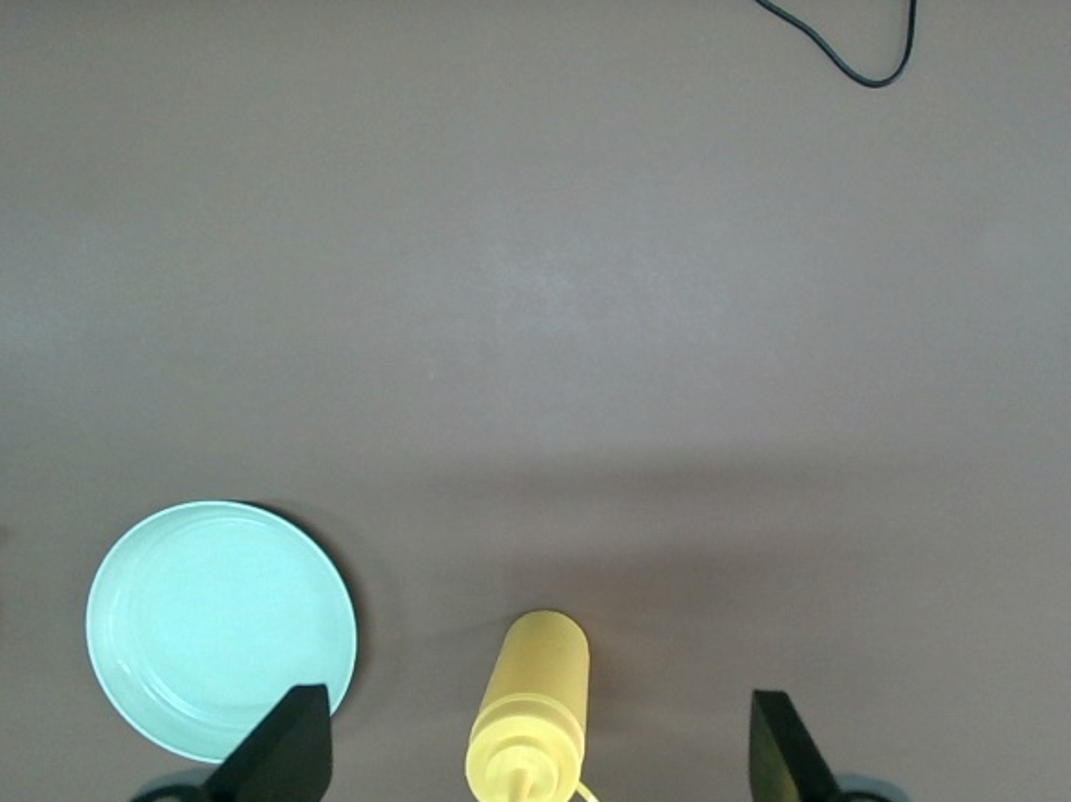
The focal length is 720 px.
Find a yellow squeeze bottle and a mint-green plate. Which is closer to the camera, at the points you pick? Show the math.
Yellow squeeze bottle: at (526, 751), depth ≈ 36.6 cm
Mint-green plate: at (218, 609), depth ≈ 53.4 cm
Depths: 36.6 < 53.4
Answer: yellow squeeze bottle
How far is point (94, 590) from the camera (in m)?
0.515
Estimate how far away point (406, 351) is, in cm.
51.6
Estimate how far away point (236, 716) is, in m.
0.540
